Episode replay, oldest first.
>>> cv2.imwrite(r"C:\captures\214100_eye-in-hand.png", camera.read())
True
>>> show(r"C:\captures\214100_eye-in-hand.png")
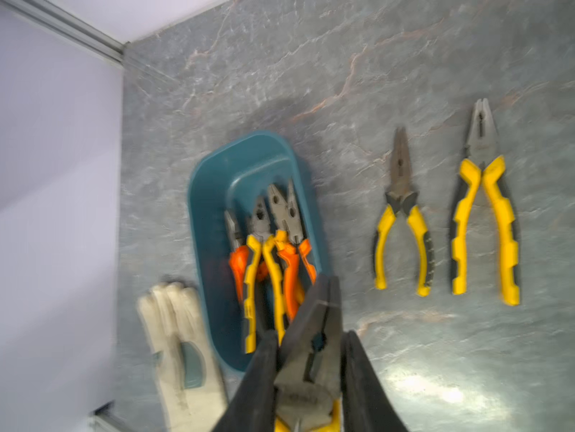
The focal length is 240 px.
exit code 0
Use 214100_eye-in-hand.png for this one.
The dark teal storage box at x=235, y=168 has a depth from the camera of 34.3 cm.
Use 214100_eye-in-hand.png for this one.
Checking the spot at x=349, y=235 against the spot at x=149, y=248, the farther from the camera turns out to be the spot at x=149, y=248.
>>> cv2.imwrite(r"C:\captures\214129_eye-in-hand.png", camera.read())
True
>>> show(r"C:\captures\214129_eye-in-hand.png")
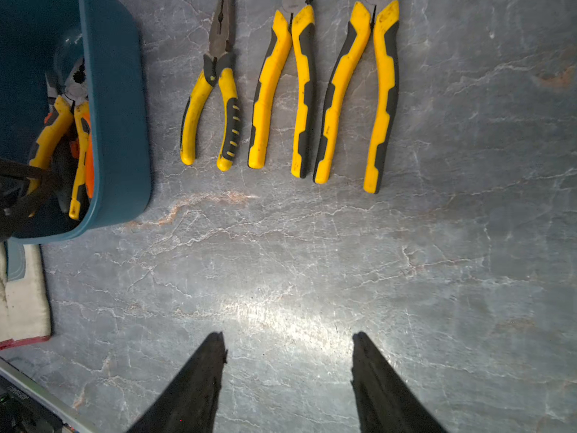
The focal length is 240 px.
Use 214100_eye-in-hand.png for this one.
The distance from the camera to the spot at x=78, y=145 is 49.4 cm.
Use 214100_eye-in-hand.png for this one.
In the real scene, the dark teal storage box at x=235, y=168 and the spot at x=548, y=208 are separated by 33.9 cm, point to point.
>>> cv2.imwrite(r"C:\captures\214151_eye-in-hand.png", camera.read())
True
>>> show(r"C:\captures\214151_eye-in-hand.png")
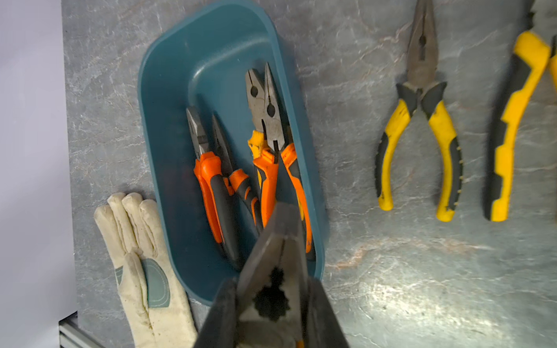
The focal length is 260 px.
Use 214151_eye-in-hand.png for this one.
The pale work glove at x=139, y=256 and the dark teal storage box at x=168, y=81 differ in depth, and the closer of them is the dark teal storage box.
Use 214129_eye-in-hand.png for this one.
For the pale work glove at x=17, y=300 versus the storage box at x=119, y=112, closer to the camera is the storage box.
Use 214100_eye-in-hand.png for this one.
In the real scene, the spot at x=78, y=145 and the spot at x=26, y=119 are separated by 7.1 cm, point to point.
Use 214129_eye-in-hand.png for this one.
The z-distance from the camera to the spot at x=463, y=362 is 17.5 cm.
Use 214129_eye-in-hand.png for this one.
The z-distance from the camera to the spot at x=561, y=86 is 15.1 cm.
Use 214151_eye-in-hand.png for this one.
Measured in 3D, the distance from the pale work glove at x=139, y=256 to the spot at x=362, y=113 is 35.5 cm.
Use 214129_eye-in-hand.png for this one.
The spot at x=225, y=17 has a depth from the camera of 21.4 cm.
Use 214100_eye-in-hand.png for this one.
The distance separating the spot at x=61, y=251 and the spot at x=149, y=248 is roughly 16.6 cm.
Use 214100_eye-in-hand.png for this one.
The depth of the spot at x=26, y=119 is 44.0 cm.
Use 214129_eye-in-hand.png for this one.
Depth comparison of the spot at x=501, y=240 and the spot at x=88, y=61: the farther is the spot at x=88, y=61.
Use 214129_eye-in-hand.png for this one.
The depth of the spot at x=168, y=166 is 25.3 cm.
